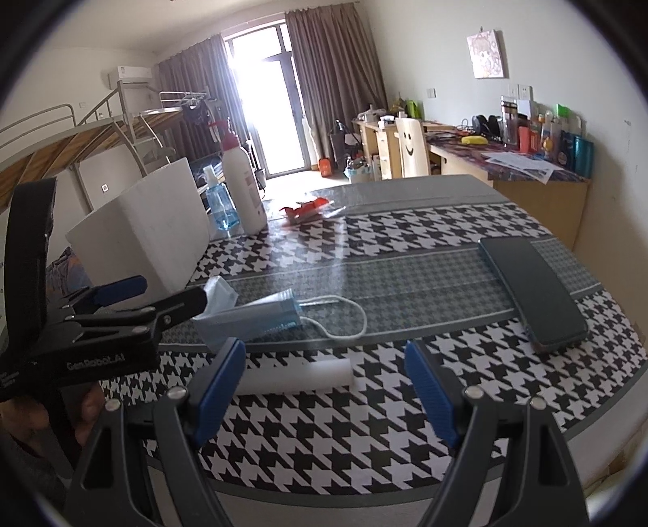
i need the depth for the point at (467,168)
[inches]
23.7 inches

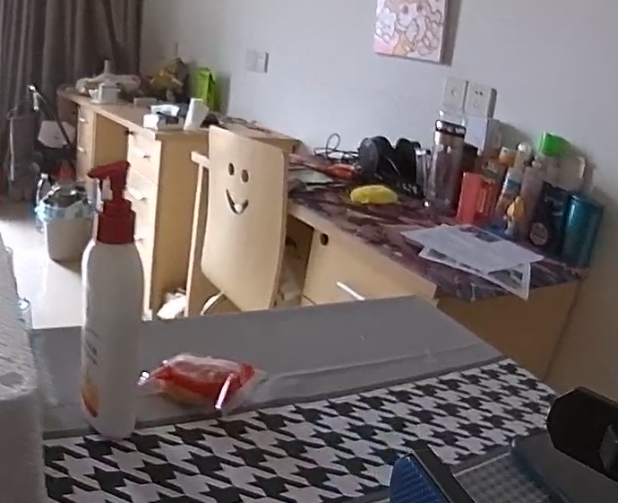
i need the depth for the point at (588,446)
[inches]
5.3 inches

